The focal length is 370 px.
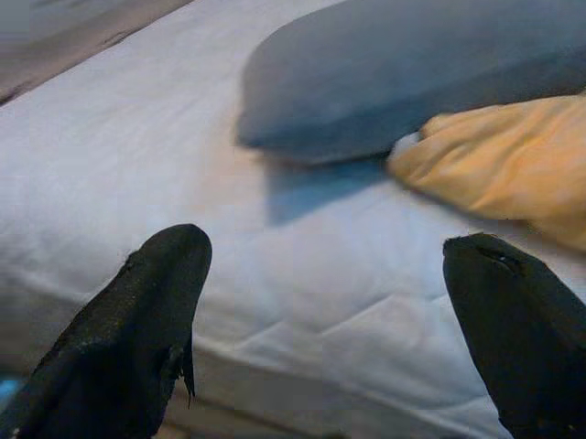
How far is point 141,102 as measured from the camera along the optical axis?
64.3cm

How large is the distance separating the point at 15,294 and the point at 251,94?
0.379 metres

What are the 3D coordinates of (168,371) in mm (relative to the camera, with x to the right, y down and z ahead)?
(-26, 30, 76)

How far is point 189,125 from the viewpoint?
0.556 metres

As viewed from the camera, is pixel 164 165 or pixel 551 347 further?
pixel 164 165

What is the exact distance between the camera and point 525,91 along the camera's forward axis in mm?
345

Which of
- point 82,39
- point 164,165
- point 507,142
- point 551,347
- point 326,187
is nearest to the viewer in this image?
point 551,347

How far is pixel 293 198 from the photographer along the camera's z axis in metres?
0.402

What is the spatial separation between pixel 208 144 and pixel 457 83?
12.46 inches

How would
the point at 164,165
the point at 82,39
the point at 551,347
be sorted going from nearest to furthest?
the point at 551,347 → the point at 164,165 → the point at 82,39

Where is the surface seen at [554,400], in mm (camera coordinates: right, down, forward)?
(43, 29, 63)

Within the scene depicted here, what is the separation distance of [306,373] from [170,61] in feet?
2.316

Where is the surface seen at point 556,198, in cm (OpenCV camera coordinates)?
(19.2, -1.9, 27.6)

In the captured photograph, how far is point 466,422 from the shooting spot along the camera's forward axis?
1.029 feet

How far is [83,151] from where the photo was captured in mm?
544

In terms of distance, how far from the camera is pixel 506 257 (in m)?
0.081

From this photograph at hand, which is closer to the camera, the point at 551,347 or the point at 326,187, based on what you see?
the point at 551,347

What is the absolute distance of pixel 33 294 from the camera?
0.440 m

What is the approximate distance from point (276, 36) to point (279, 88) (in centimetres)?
10.3

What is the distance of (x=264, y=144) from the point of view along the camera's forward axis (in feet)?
1.046

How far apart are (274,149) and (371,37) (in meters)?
0.134

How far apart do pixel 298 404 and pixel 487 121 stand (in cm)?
32.9

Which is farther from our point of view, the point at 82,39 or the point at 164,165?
the point at 82,39
